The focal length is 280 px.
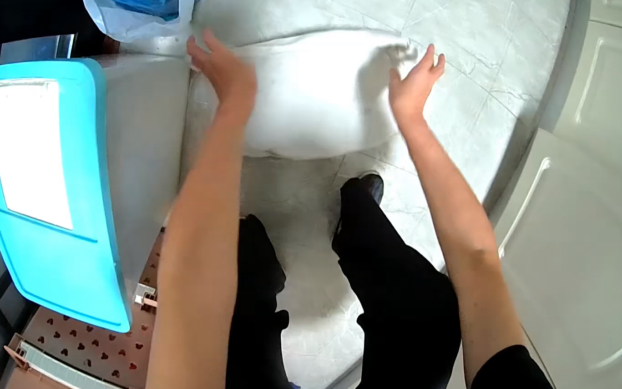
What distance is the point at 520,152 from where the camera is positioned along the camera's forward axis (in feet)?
2.35

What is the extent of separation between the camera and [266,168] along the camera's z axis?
0.66 metres

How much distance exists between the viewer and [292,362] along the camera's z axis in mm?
1108

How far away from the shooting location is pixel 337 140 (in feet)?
2.01

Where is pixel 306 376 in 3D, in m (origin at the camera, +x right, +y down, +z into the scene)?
(-0.013, 0.911, 1.183)

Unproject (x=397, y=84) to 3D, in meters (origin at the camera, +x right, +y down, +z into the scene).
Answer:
(0.139, -0.178, 0.409)

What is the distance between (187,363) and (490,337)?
0.924 feet

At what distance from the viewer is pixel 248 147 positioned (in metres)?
0.59

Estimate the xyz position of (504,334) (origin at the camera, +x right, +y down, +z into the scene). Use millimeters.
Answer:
(197, 138, 205)

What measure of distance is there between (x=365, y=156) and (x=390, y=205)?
168 millimetres

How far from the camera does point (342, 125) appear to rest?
59.3 cm

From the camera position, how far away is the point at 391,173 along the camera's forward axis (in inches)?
27.22

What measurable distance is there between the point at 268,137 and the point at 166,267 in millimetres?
410

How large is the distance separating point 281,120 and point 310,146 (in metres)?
0.09

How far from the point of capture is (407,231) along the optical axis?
2.592 feet

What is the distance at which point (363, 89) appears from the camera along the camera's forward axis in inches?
21.94
